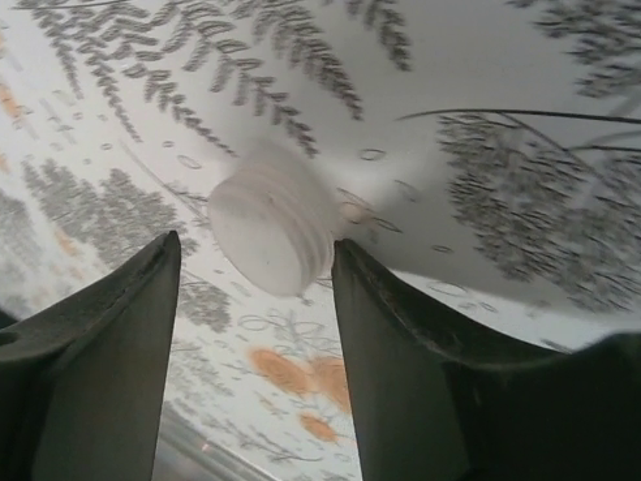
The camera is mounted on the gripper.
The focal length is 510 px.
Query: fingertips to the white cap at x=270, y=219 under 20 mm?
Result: Yep
